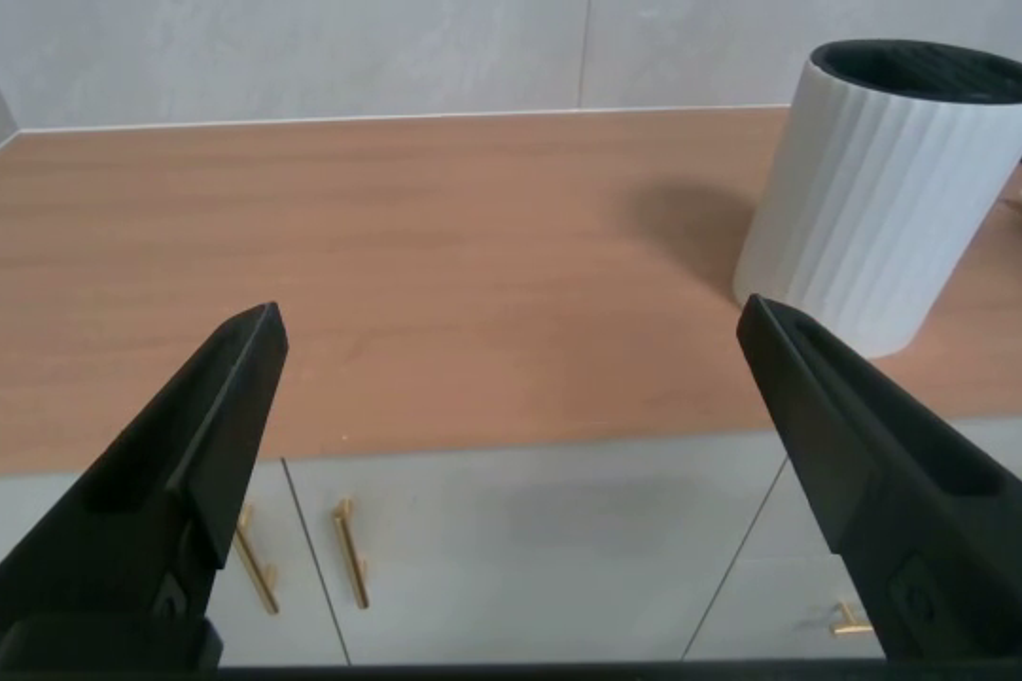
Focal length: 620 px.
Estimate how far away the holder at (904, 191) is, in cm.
40.9
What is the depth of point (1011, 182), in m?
0.739
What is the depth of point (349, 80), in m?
0.840
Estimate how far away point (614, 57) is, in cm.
85.3
